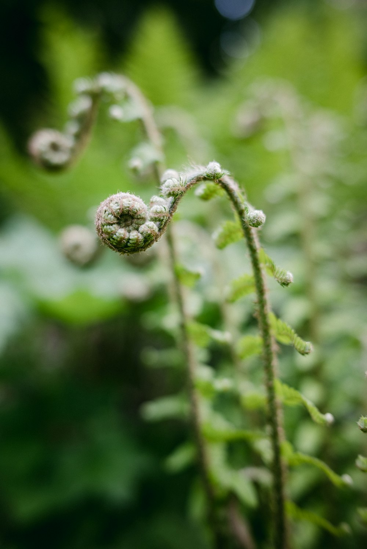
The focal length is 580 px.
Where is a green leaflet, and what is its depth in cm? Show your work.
Pixel: (315, 463)
Opposite edges: (282, 448), (350, 483)
Apparent span = sqrt((350 - 282)**2 + (483 - 448)**2) = 76 px
Actual span ~ 3.6 cm
Depth = focal length * actual span / apparent span = 580 * 3.6 / 76 = 27.5 cm
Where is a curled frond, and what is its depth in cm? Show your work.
Pixel: (301, 400)
Opposite edges: (275, 384), (331, 423)
Apparent span = sqrt((331 - 275)**2 + (423 - 384)**2) = 68 px
Actual span ~ 3.1 cm
Depth = focal length * actual span / apparent span = 580 * 3.1 / 68 = 26.4 cm
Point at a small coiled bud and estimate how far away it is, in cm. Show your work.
Pixel: (125, 224)
Opposite edges: (104, 200), (147, 247)
Apparent span = sqrt((147 - 104)**2 + (247 - 200)**2) = 64 px
Actual span ~ 2.4 cm
Depth = focal length * actual span / apparent span = 580 * 2.4 / 64 = 21.8 cm
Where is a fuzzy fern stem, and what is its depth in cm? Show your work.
Pixel: (184, 319)
Opposite edges: (132, 82), (217, 546)
Apparent span = sqrt((217 - 132)**2 + (546 - 82)**2) = 472 px
Actual span ~ 25.4 cm
Depth = focal length * actual span / apparent span = 580 * 25.4 / 472 = 31.2 cm
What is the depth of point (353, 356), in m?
0.397
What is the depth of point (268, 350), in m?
0.262
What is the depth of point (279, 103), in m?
0.424
